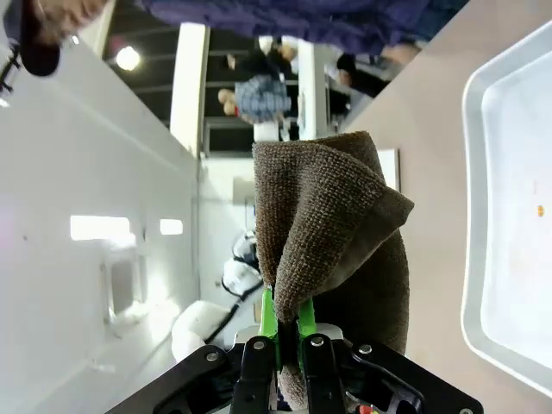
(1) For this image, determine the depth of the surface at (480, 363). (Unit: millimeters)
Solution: around 333 millimeters
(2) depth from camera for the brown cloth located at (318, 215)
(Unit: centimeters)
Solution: around 11.8 centimeters
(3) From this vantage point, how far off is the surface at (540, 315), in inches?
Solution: around 9.3 inches
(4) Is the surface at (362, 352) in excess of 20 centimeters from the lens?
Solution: no
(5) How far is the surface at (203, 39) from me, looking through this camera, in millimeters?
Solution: around 5322 millimeters
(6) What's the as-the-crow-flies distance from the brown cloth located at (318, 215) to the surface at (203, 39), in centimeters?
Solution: around 633.7 centimeters
